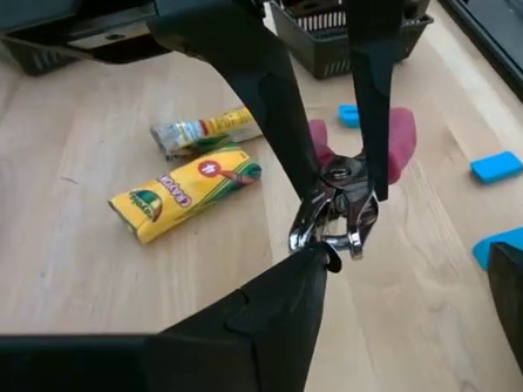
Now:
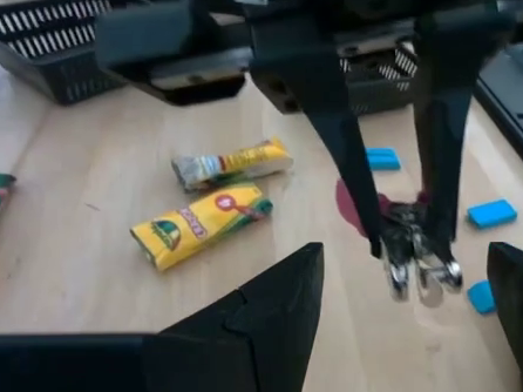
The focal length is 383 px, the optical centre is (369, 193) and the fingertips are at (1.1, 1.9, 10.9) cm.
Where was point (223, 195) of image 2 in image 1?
[206, 161]
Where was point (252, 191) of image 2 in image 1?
[239, 156]
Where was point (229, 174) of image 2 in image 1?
[212, 138]
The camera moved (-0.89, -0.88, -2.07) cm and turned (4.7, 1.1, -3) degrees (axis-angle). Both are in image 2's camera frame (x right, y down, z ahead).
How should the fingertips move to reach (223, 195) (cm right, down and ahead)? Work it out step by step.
Same point in image 1: (206, 161)
Lens distortion: small
Corrected for the turn = (206, 161) rotated by (-4.7, -1.1, 3) degrees = (199, 184)
Parallax in x = 199 − 223 = -24 px
Pixels from centre = 199 − 369 = -170 px
Depth = (focal length × move right − pixels from centre × move ahead) / parallax = (383 × (-0.89) − (-170) × (-2.07)) / (-24) = (-340.87 − 351.9) / (-24) = -692.77 / (-24) = 28.9 cm
Right of the camera = (x − centre x) × depth / focal length = (223 − 369) × 28.9 / 383 = -11.0 cm
Down from the camera = (y − centre y) × depth / focal length = (195 − 193) × 28.9 / 383 = 0.2 cm
Offset = (right, down, depth) − fingertips = (-11.0, 0.2, 28.9) − (1.1, 1.9, 10.9) = (-12.1, -1.7, 18.0) cm
Is that point where the fingertips would close? no
